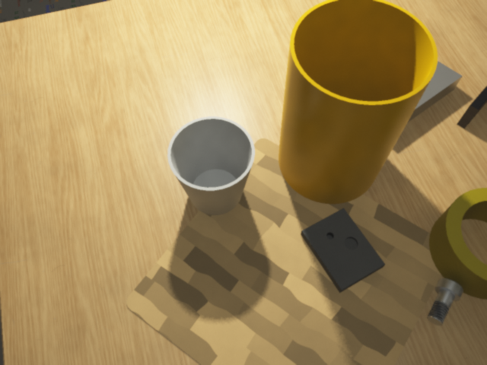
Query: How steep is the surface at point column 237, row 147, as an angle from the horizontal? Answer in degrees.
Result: 81
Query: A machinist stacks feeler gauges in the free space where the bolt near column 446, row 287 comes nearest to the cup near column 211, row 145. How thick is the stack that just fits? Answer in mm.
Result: 221
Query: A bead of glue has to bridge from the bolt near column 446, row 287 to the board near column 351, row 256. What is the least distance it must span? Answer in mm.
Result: 53
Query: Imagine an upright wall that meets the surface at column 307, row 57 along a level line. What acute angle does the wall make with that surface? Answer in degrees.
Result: 1
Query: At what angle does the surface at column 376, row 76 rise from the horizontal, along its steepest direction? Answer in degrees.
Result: 89
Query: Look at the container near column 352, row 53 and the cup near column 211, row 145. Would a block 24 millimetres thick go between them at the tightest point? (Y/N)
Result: Y
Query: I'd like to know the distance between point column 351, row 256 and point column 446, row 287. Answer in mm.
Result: 96
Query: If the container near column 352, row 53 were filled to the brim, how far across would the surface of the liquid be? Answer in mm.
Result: 118
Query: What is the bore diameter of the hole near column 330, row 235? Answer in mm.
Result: 8
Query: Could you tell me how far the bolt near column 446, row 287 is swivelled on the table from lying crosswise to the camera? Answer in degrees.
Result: 56
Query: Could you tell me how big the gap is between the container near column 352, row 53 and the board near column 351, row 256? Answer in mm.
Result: 10
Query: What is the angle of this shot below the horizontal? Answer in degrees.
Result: 62
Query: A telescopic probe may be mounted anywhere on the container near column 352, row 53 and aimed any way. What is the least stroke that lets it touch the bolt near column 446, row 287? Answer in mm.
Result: 121
